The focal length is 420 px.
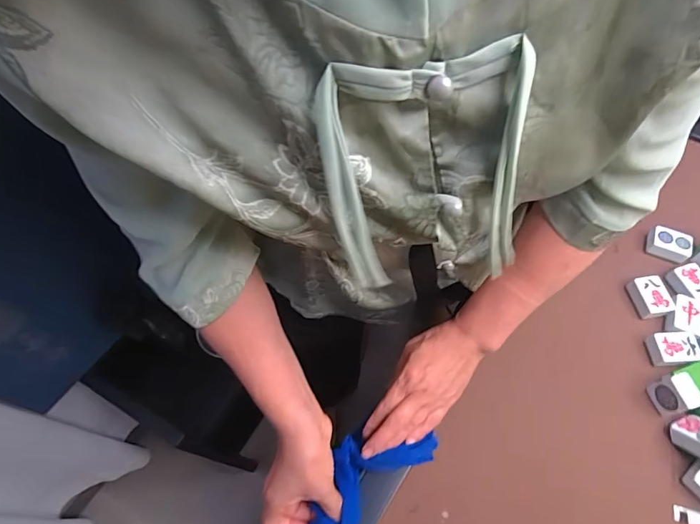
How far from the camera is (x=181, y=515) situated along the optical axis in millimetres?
1001

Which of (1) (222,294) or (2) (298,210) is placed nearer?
(2) (298,210)

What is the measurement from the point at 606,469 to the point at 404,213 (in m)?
0.448

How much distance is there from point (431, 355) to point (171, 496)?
0.896 m

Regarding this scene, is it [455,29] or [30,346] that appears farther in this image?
[30,346]

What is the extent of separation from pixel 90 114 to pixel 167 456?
106.2 centimetres

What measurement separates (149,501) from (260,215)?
1.035 meters

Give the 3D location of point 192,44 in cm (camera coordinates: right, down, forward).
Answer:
(-6.9, -9.7, 19.9)

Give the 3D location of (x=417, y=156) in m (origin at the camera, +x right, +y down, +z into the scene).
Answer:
(0.037, -0.057, 0.229)

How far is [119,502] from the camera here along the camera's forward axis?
98.8 centimetres

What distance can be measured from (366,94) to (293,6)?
4.6cm

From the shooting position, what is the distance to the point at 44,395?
2.238 ft

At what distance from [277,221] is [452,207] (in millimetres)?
109

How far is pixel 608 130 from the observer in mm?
228

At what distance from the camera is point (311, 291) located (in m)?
0.487

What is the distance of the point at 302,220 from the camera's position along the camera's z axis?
0.893 ft

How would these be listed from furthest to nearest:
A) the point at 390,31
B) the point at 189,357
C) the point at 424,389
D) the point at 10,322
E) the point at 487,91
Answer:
the point at 189,357, the point at 10,322, the point at 424,389, the point at 487,91, the point at 390,31

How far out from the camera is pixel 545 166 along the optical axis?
23.8cm

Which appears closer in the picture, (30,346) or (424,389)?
(424,389)

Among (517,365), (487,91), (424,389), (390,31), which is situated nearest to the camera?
(390,31)

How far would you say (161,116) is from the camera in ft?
0.734

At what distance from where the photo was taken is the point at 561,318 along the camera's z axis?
54.6cm

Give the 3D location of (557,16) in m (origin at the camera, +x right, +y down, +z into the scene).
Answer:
(0.092, -0.107, 0.184)
